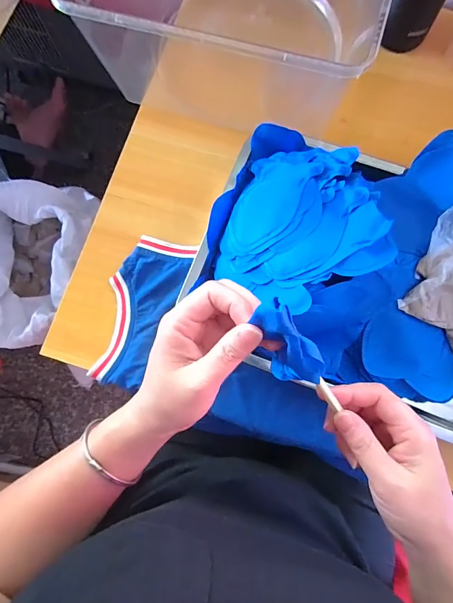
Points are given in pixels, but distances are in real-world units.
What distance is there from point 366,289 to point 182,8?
528mm

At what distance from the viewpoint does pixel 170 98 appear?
472mm

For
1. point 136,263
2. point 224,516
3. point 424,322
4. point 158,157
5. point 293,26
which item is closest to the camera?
point 224,516

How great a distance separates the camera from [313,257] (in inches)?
11.80

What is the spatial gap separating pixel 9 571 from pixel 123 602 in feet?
0.430

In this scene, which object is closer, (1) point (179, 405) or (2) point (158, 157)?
(1) point (179, 405)

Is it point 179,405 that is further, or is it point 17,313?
point 17,313

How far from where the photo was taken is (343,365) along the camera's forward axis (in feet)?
1.188

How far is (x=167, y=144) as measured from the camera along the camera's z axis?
1.495ft

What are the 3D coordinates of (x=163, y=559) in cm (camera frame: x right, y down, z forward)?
(-3.3, 13.6, 18.0)

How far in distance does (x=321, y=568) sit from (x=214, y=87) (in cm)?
53.8

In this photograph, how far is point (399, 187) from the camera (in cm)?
36.6

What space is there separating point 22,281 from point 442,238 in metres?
0.737

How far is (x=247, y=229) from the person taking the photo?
0.335 meters

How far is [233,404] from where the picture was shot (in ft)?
1.224

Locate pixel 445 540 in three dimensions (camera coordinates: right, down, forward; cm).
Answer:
(14.2, 15.6, 22.1)

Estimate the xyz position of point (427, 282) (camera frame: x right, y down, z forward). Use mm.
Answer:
(208, -20, 354)

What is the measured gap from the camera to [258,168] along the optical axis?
1.281 ft

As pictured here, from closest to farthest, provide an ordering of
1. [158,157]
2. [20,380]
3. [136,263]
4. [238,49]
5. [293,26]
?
[238,49] → [136,263] → [158,157] → [293,26] → [20,380]

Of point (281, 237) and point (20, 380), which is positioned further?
point (20, 380)

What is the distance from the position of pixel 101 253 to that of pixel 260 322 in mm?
272

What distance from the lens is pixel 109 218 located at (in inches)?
16.43

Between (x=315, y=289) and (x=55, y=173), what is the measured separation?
1.065 m
